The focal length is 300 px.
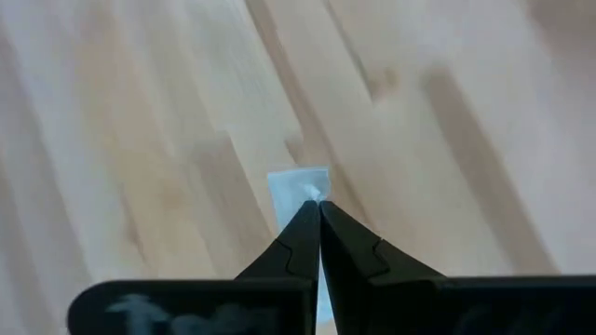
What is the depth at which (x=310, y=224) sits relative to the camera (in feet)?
0.28

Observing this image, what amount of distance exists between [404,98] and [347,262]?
4.82 inches

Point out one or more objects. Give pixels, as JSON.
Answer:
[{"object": "pale packet", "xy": [298, 190]}]

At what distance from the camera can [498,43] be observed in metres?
0.16

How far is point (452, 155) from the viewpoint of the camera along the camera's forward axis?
0.523ft

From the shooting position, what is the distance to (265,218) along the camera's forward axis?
18.1 cm

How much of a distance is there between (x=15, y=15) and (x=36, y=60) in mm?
40

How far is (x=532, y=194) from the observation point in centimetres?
15.1

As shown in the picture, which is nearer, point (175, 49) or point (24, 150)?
point (175, 49)

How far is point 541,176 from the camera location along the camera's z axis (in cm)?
15.0

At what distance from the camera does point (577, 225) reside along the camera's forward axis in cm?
14.7

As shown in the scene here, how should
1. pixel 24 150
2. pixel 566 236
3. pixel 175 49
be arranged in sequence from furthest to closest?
pixel 24 150
pixel 175 49
pixel 566 236

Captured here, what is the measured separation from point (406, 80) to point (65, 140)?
0.23 m

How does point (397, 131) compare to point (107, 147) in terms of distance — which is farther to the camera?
point (107, 147)

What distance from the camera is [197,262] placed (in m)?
0.19

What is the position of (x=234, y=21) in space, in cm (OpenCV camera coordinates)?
(-3.9, -9.1, 18.8)

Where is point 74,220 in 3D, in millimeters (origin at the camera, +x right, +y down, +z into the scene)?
(-156, 36, 210)

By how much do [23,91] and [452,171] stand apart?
0.977ft
